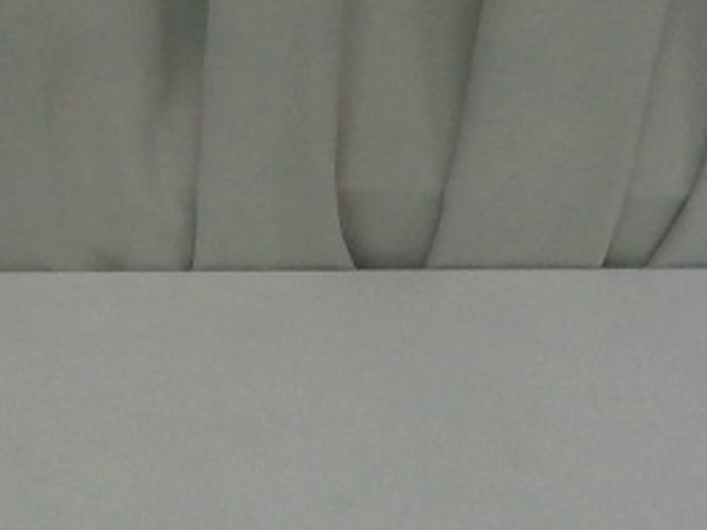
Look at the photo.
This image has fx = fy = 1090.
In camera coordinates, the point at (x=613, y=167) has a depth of 56 centimetres.
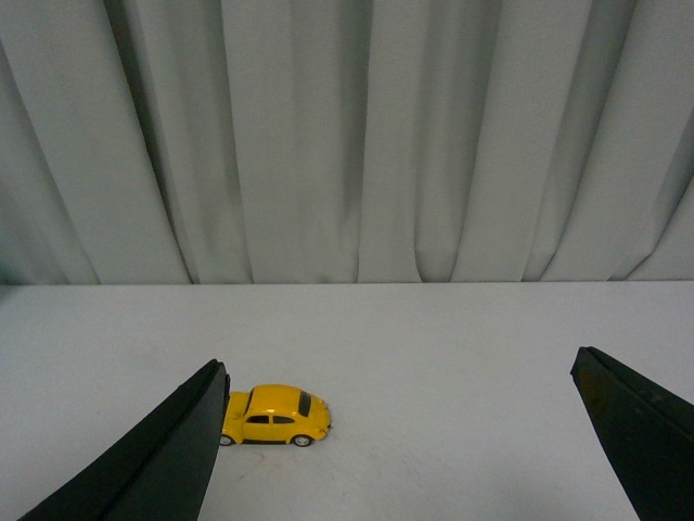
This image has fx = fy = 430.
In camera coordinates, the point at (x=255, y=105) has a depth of 44 centimetres.
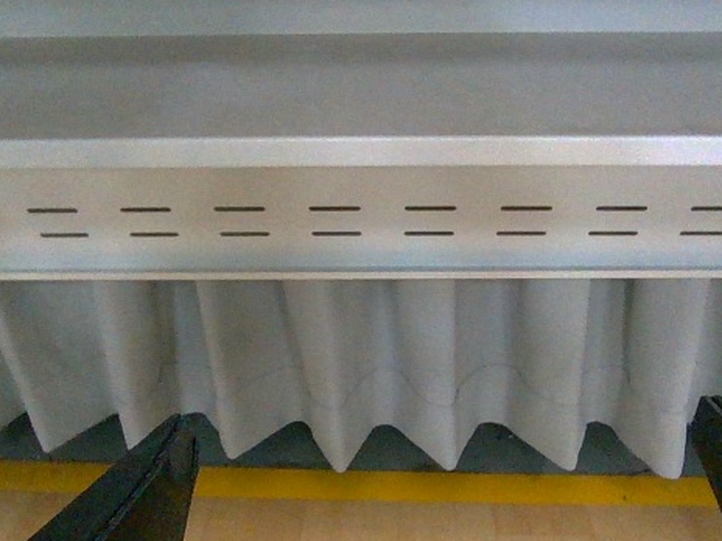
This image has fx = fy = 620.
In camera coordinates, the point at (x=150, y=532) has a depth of 8 centimetres.
